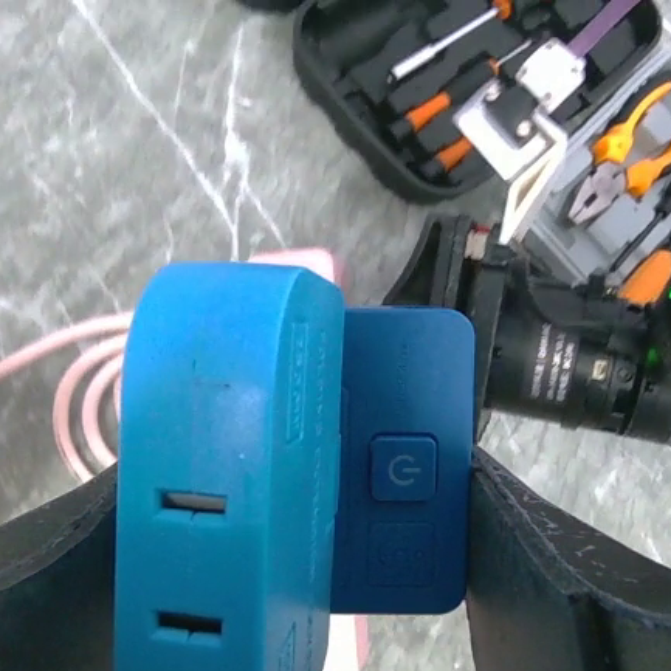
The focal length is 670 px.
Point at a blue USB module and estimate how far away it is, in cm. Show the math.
Position in the image: (409, 344)
Endpoints: (397, 612), (412, 309)
Size in pixels = sqrt((412 - 397)**2 + (612 - 309)**2) = 303 px
Actual size ~ 5.6 cm
Depth = focal length * actual size / size in pixels = 670 * 5.6 / 303 = 12.4 cm
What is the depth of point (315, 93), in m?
0.396
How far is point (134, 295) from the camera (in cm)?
35.2
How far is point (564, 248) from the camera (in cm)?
41.2
